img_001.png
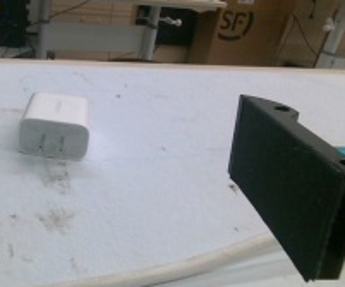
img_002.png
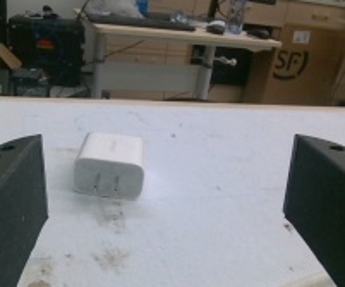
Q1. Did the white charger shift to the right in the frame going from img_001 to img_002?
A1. yes

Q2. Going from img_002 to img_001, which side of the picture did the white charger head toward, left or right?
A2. left

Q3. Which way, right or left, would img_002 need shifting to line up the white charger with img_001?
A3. left

